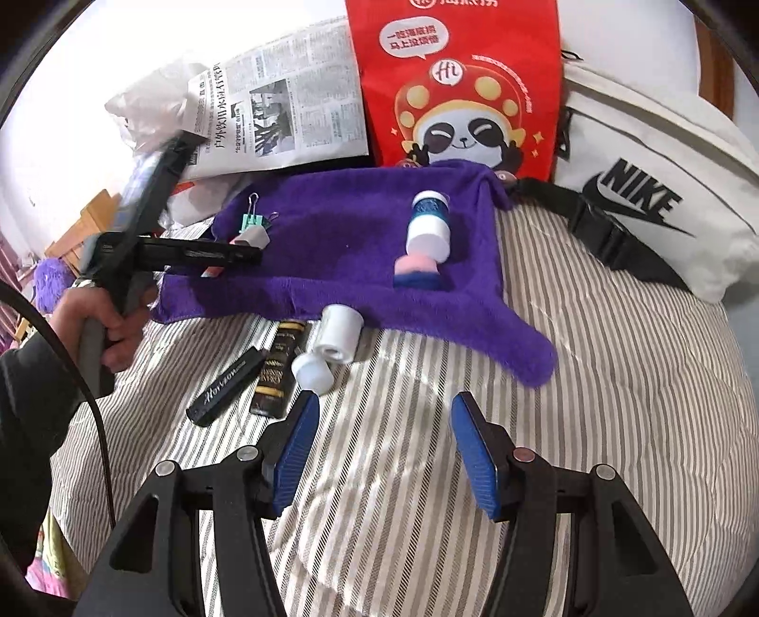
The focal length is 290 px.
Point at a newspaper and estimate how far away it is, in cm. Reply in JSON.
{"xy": [283, 103], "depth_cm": 27.9}
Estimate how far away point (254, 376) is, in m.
0.203
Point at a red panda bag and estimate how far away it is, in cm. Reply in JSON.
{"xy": [459, 78], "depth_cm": 22.5}
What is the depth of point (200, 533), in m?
0.128
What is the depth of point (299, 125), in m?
0.297
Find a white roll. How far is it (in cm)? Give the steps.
Position in the image: (341, 326)
Endpoints: (331, 362), (346, 306)
Size in pixels = √((346 − 331)² + (362 − 306)²) = 58 px
Physical size ≈ 3.9 cm
Distance from the camera = focal length × physical size / size in pixels = 290 × 3.9 / 58 = 19.5 cm
